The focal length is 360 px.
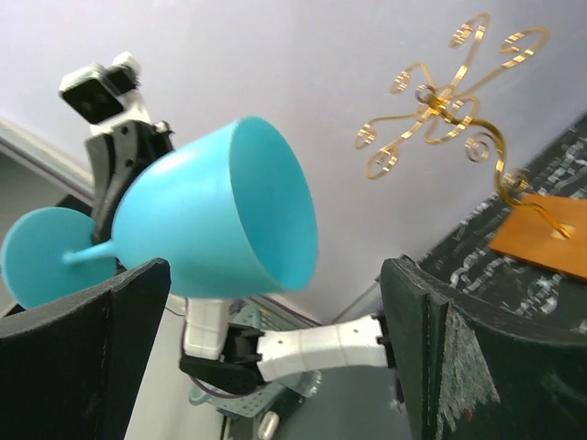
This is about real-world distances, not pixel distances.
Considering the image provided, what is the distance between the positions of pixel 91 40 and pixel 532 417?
2.598 ft

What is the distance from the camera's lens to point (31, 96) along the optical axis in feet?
2.227

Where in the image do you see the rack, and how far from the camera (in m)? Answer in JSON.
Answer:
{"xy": [440, 102], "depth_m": 0.440}

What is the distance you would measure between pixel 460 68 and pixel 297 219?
0.620 meters

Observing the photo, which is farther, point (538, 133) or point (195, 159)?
point (538, 133)

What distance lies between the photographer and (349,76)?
0.672m

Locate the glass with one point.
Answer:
[230,215]

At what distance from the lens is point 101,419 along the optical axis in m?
0.092

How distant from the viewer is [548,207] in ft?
1.918

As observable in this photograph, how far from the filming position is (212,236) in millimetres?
142

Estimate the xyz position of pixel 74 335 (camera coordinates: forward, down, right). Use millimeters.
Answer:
(80, 25, -49)

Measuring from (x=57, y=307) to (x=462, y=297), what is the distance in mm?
105

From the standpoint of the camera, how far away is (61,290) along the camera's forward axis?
0.732ft

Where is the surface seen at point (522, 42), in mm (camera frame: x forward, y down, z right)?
(643, -326, 412)

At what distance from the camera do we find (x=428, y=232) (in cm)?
81.3

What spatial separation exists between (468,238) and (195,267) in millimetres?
691

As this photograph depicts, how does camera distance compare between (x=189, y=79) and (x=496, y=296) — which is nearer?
(x=496, y=296)

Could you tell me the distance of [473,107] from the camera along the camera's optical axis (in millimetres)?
691

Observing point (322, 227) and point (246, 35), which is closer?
point (246, 35)
